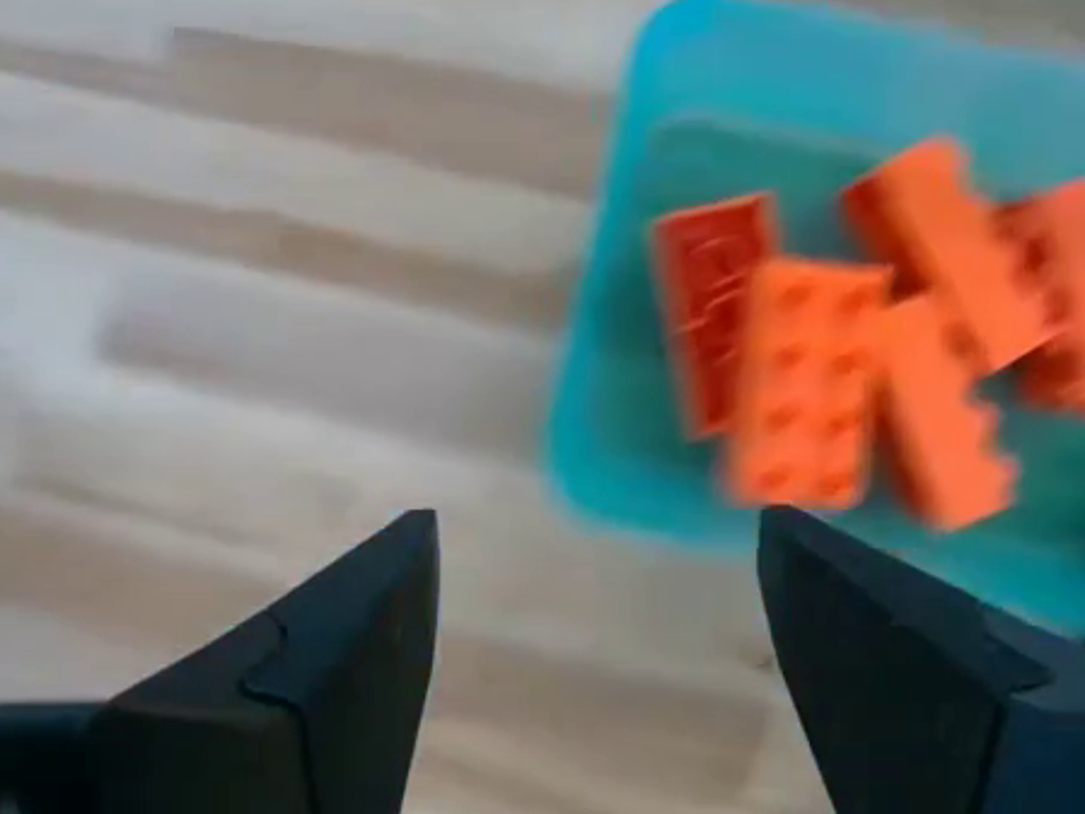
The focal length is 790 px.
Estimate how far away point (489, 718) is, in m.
0.265
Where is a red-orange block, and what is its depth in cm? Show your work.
Position in the image: (716, 237)
Opposite edges: (712, 205), (729, 421)
Apparent span = √((729 − 712)² + (421 − 205)²) = 217 px
Actual span ≈ 6.1 cm
Depth = focal length × actual span ÷ apparent span = 790 × 6.1 ÷ 217 = 22.2 cm
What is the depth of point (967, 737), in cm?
6.3
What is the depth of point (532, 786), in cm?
26.6
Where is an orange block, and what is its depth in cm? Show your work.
Position in the image: (805, 382)
Opposite edges: (741, 377), (873, 392)
Apparent span = √((873 − 741)² + (392 − 377)²) = 133 px
Actual span ≈ 3.7 cm
Depth = focal length × actual span ÷ apparent span = 790 × 3.7 ÷ 133 = 22.0 cm
